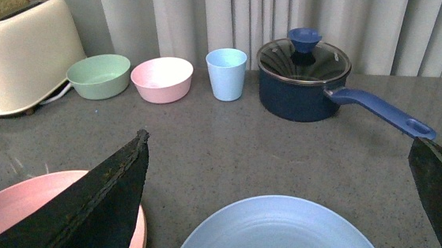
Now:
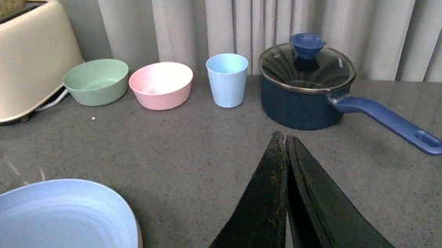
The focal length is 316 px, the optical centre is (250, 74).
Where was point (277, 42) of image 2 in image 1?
[275, 37]
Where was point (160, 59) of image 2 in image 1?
[161, 54]
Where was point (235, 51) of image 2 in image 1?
[234, 46]
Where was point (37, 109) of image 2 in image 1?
[41, 102]
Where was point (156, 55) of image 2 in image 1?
[156, 50]
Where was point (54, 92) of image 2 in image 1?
[57, 86]
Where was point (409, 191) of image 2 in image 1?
[402, 178]
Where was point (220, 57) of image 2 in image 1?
[219, 52]
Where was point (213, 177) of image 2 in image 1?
[213, 166]
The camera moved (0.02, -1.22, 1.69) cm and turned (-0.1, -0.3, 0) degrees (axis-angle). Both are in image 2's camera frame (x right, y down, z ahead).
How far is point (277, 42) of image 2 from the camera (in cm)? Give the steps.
In image 1: (275, 37)
Lens distortion: small
Without the rotation = (275, 37) rotated by (0.1, 0.3, 0) degrees = (277, 36)
Disparity in y = 36 - 42 = -6 px, too small to triangulate
Depth: about 65.1 cm
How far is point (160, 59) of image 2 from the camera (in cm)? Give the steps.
In image 1: (161, 54)
Lens distortion: small
Without the rotation = (161, 54) rotated by (0.1, 0.3, 0) degrees = (163, 53)
Disparity in y = 53 - 59 = -6 px, too small to triangulate
Depth: about 69.1 cm
